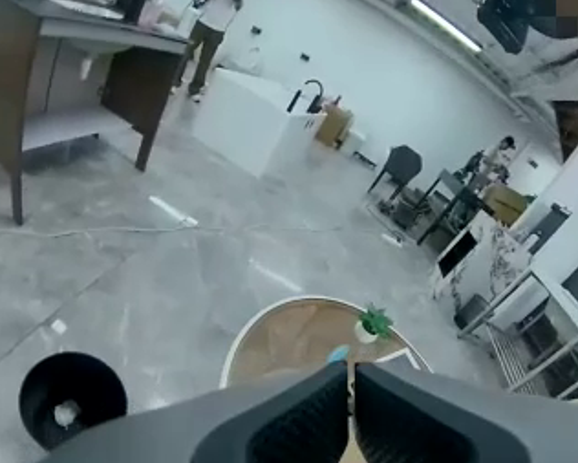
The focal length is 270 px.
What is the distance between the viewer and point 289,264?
150.3 cm

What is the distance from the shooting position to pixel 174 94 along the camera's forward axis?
9.022 feet

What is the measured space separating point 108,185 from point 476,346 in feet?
8.440

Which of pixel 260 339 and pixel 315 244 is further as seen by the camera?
pixel 315 244

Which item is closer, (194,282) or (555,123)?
(194,282)

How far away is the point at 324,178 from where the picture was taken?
2.977 metres

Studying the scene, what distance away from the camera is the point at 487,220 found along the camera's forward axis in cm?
182.7

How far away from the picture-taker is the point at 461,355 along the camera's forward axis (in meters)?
1.528

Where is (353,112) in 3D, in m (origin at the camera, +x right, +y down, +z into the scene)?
(1.086, -2.101, 4.512)

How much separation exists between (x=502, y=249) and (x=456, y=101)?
3499 mm

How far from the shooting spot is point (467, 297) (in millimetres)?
1858

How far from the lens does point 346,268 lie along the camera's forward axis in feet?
5.757

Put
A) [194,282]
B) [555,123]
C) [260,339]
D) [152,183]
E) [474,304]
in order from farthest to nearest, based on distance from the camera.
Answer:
[555,123], [474,304], [152,183], [194,282], [260,339]

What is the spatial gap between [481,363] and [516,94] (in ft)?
14.166

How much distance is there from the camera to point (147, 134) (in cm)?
138.7

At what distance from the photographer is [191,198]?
1532mm

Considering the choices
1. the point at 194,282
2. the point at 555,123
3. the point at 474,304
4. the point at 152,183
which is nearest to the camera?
the point at 194,282

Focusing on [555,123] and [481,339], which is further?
[555,123]

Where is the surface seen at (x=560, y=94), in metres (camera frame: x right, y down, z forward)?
(3.376, -1.817, 2.255)

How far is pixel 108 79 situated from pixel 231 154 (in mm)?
1003

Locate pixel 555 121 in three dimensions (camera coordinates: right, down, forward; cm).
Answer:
(428.6, -187.3, 306.7)

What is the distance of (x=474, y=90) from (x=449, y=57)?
72.2 cm

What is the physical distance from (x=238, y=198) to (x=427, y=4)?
12.540 ft
